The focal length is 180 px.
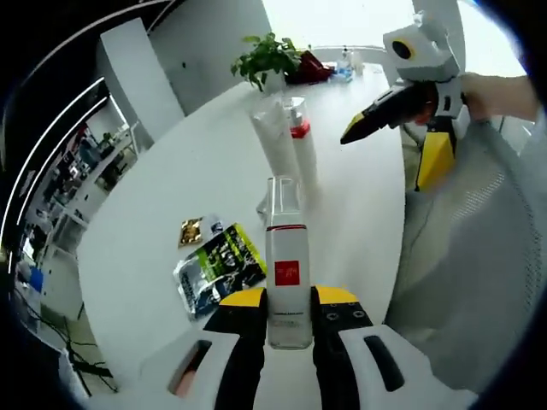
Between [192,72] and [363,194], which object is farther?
[192,72]

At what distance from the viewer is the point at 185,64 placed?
2.090 meters

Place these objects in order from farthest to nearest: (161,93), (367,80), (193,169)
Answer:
(161,93) > (367,80) > (193,169)

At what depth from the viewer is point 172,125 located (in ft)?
7.752

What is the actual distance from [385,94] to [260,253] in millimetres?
294

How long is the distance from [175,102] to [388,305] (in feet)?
10.827

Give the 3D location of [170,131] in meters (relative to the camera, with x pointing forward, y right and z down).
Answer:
(0.918, -0.662, -0.454)

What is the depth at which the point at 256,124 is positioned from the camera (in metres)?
0.175

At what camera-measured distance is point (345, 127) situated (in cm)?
44.7

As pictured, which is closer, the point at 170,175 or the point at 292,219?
the point at 292,219

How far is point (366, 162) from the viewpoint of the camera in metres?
0.345

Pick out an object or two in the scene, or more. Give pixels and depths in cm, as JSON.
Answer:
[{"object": "bottle", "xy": [288, 273], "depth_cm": 10.0}, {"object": "table", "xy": [171, 196], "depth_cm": 44.8}]

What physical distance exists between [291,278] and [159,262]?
13.63 inches

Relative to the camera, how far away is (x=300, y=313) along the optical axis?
90 mm

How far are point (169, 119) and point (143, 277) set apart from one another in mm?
2879

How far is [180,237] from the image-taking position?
1.126 feet

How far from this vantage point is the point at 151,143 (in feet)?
7.177

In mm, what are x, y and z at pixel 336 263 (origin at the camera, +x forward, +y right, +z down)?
(239, 84, 83)
